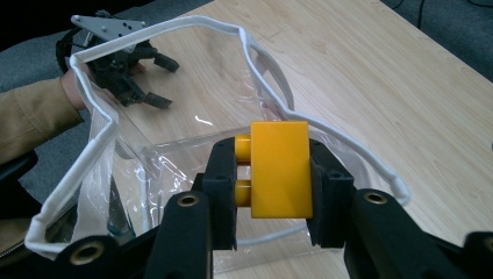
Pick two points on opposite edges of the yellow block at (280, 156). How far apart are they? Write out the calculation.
Real size ≈ 3.4 cm
Opposite edges: (279, 121), (282, 217)
Size in the image = √((282 − 279)² + (217 − 121)²) = 96 px
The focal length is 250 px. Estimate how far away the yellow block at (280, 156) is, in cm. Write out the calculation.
Depth = focal length × real size / size in the image = 250 × 3.4 / 96 = 8.9 cm
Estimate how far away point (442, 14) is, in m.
1.368
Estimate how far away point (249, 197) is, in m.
0.090
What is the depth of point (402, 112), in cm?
40.1
